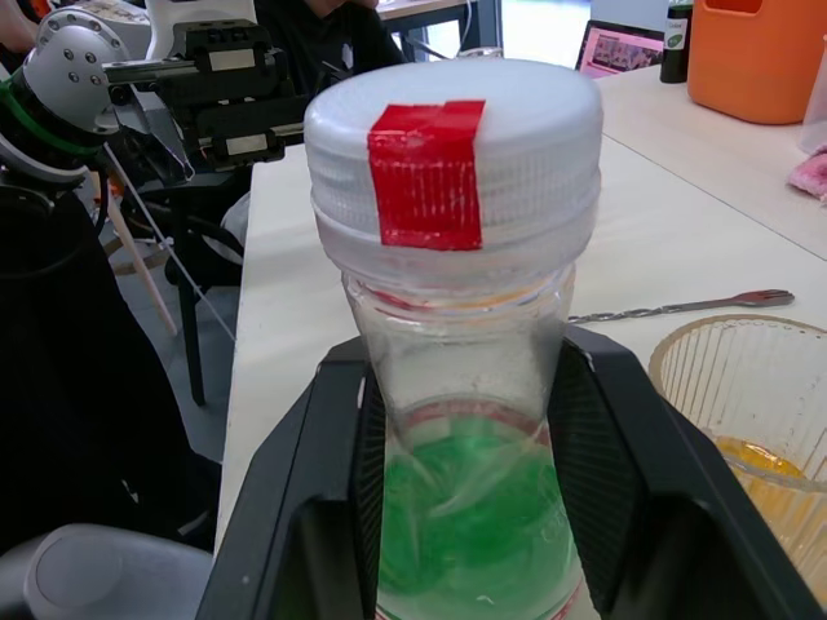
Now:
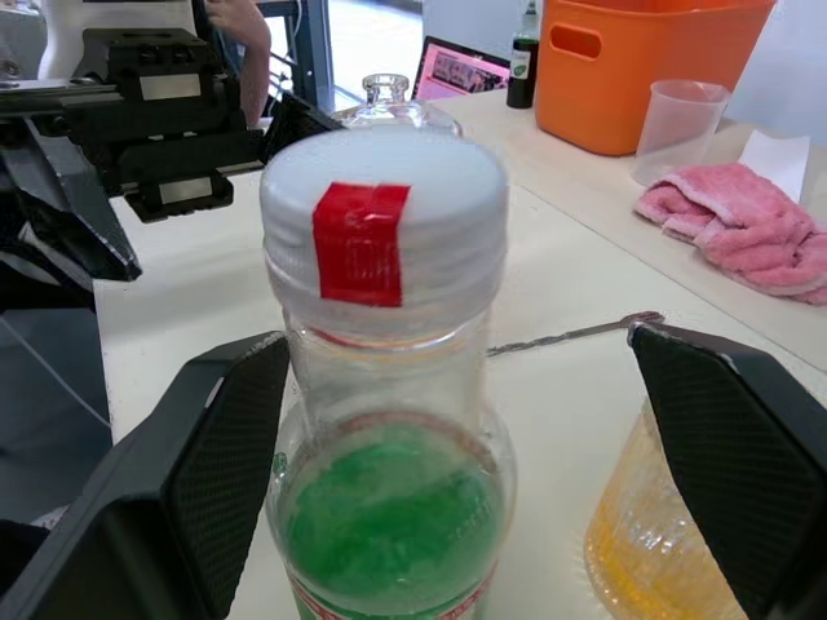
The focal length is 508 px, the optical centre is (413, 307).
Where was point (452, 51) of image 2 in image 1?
[615, 32]
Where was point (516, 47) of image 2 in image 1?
[671, 15]
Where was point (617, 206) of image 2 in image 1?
[768, 179]
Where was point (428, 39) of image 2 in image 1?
[590, 23]
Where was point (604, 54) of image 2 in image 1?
[765, 7]
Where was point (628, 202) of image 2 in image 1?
[783, 174]
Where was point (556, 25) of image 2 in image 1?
out of view
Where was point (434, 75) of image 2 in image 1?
[595, 60]
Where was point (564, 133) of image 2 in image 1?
[718, 104]
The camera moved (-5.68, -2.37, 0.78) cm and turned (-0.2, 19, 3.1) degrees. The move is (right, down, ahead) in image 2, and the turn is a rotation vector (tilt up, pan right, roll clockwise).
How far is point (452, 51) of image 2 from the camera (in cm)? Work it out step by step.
Match in image 1: (615, 32)
Lens distortion: small
Corrected for the turn = (615, 32) rotated by (0.2, -19, -3.1) degrees = (423, 42)
Disparity in x = 423 − 452 = -29 px
Pixels from centre = 423 − 413 = 10 px
Depth = (focal length × move right − pixels from centre × move ahead) / disparity = (508 × (-5.68) − 10 × 0.78) / (-29) = (-2885.44 − 7.8) / (-29) = -2893.24 / (-29) = 99.8 cm
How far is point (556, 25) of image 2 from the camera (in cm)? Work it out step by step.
Match in image 1: out of view, so can't triangulate
Depth ≈ 55.5 cm
